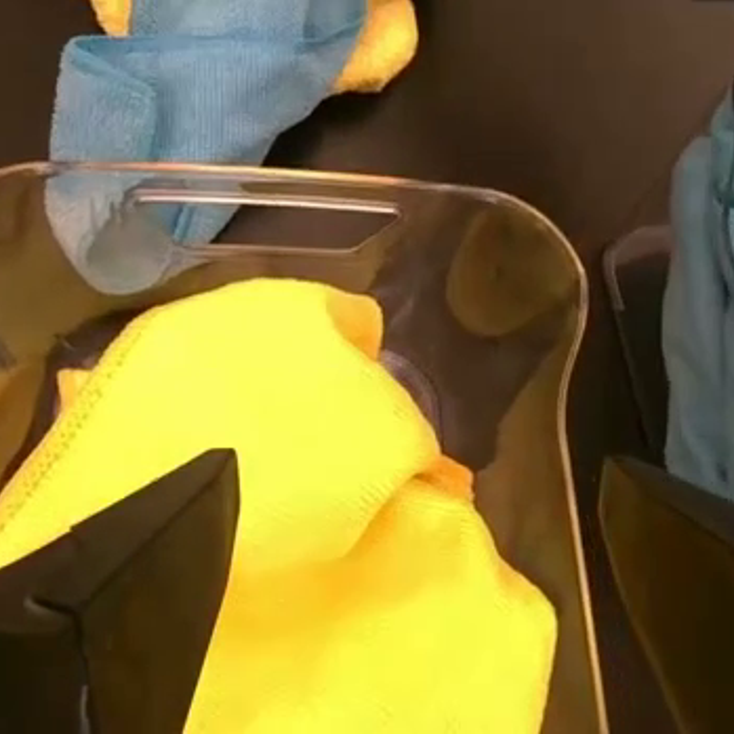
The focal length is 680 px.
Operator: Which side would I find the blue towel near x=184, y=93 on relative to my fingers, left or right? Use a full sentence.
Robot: Measured against the claw, the blue towel near x=184, y=93 lies left.
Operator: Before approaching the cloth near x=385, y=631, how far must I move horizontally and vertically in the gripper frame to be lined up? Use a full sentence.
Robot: It's 0.4 cm left and 7.7 cm down in the gripper's frame.
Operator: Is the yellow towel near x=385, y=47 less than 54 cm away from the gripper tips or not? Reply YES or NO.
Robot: YES
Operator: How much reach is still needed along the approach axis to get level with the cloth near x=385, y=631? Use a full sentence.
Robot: The fingertips would come level with the cloth near x=385, y=631 after a forward move of 4.9 cm.
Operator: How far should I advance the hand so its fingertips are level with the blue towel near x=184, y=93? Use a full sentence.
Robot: The axial distance from the jaws to the blue towel near x=184, y=93 is 17.8 cm.
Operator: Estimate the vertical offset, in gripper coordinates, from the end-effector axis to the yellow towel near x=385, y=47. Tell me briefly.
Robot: Move the gripper 8.0 cm up.
